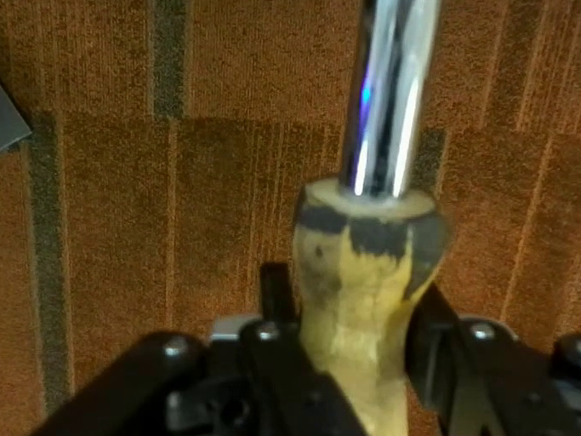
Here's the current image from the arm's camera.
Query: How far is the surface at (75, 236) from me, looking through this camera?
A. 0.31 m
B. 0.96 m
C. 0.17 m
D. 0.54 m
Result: B. 0.96 m
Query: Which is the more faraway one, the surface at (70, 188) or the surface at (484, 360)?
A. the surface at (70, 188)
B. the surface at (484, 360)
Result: A. the surface at (70, 188)
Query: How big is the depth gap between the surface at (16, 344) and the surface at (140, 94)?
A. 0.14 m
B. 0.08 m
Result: A. 0.14 m
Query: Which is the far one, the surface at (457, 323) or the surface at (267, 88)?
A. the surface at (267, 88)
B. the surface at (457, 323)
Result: A. the surface at (267, 88)
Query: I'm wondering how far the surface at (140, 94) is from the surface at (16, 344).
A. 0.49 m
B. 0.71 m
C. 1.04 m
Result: A. 0.49 m
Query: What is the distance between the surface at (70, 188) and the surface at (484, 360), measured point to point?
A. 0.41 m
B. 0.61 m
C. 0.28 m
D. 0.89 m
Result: D. 0.89 m
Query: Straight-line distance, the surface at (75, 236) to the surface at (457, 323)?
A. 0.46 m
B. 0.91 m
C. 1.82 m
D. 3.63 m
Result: B. 0.91 m
